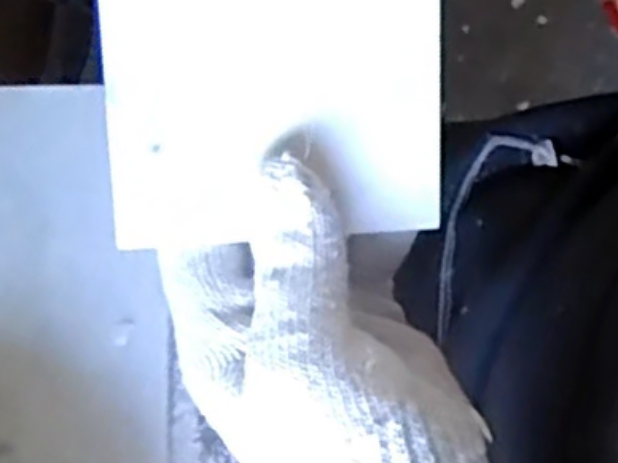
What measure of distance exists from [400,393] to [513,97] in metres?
1.023

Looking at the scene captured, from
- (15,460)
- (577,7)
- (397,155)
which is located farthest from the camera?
(577,7)

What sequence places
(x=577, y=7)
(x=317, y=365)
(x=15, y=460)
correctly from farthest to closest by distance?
1. (x=577, y=7)
2. (x=15, y=460)
3. (x=317, y=365)

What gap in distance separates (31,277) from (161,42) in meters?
0.146

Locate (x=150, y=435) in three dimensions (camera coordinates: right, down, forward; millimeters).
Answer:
(-62, 79, 374)

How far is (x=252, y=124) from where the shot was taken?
279mm

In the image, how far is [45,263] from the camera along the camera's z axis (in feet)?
1.235

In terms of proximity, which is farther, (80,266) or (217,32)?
(80,266)

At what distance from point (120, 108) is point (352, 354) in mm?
98

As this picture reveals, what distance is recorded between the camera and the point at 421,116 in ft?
0.937

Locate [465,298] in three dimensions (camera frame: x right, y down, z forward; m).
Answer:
(0.075, 0.032, 0.441)

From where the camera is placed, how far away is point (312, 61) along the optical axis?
276 mm

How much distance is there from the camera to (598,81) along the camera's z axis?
4.056 feet

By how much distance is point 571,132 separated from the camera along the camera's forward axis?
457 mm

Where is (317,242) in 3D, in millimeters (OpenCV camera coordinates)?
(3, 3, 273)

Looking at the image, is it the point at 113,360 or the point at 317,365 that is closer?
the point at 317,365

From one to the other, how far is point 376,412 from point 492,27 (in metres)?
1.059

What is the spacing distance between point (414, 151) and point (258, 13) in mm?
65

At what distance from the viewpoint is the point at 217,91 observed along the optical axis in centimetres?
27.5

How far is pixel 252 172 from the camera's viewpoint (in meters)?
0.283

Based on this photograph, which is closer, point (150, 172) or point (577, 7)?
point (150, 172)

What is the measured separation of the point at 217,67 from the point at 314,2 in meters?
0.035

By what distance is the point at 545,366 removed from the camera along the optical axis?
384 mm
